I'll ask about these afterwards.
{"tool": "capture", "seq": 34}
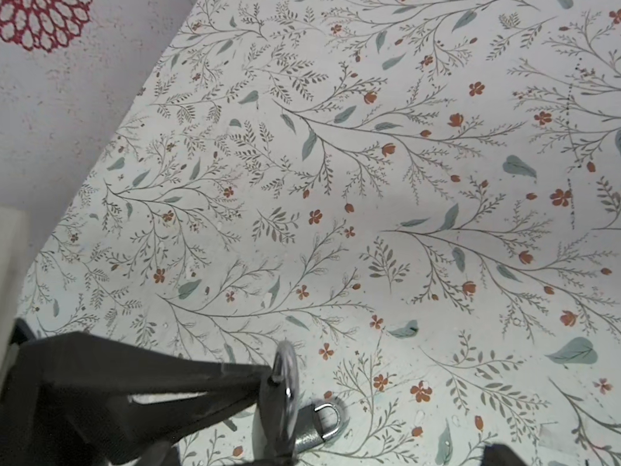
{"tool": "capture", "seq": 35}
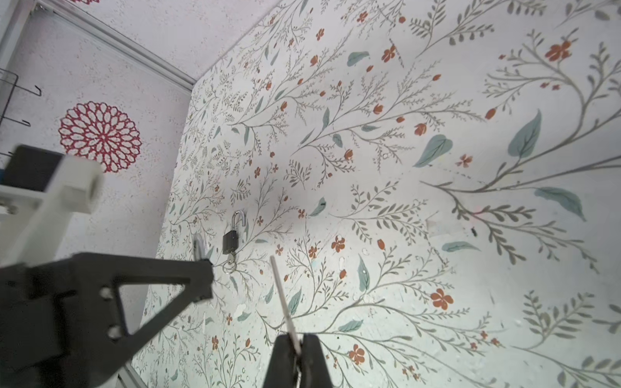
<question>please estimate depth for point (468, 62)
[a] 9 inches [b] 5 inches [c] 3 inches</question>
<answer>a</answer>
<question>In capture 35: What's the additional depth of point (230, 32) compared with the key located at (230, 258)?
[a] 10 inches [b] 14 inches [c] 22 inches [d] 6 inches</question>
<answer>a</answer>
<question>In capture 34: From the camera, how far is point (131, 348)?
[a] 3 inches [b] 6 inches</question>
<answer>b</answer>
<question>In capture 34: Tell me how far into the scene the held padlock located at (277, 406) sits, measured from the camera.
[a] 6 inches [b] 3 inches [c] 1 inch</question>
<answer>a</answer>
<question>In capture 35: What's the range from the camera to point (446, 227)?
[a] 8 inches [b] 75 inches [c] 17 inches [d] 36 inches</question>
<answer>a</answer>
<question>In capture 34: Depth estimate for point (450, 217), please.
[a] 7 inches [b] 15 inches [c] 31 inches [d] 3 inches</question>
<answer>b</answer>
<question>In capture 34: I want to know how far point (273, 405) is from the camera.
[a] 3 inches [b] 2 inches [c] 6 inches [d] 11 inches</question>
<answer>c</answer>
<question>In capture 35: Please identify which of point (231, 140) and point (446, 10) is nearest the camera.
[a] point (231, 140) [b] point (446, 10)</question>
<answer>b</answer>
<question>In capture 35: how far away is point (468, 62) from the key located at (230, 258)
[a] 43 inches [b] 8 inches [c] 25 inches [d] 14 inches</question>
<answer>d</answer>
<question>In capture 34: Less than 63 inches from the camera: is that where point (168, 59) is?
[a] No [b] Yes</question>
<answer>b</answer>
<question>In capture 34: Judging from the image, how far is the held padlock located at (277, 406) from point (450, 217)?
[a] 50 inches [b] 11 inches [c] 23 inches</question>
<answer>b</answer>
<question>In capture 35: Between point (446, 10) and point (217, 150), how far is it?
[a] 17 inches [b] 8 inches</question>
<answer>a</answer>
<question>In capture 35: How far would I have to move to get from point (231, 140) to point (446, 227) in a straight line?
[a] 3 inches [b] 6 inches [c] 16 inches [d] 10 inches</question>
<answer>c</answer>
